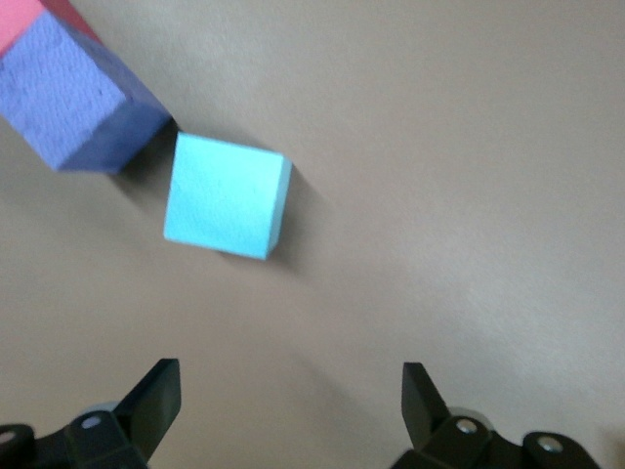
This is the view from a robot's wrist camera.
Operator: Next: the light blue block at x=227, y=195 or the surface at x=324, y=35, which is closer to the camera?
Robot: light blue block at x=227, y=195
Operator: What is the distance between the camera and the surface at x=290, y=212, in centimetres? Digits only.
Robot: 27.2
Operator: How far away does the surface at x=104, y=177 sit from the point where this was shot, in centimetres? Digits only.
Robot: 27.0
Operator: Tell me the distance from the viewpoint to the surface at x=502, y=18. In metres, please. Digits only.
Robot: 0.253
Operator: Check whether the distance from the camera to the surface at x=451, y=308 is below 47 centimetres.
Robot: yes
